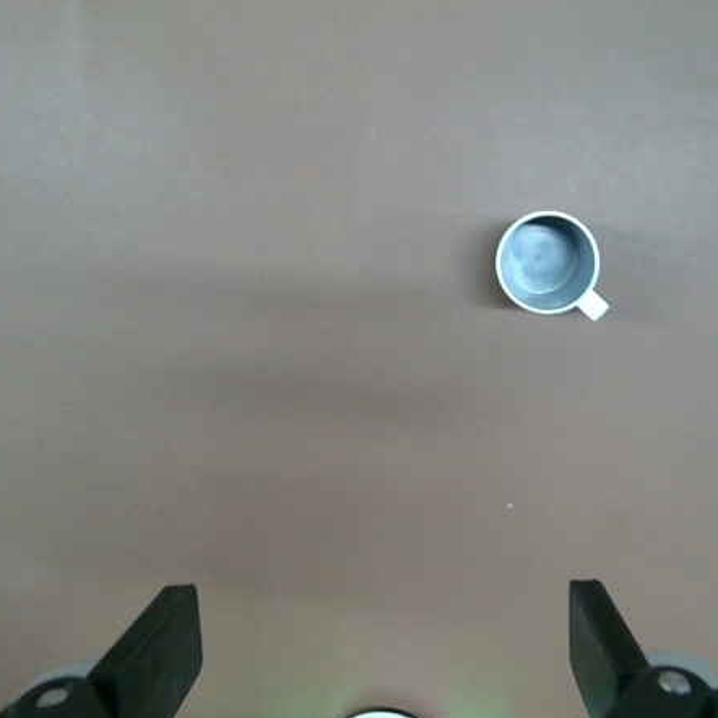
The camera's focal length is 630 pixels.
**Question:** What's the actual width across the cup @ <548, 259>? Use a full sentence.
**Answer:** From the image, the width of the cup @ <548, 259> is estimated at 9.4 cm.

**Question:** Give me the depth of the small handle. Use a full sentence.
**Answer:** The image puts the small handle at a depth of 59.9 cm.

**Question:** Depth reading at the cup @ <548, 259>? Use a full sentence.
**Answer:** As far as I can tell, the cup @ <548, 259> is 59.2 cm from the camera.

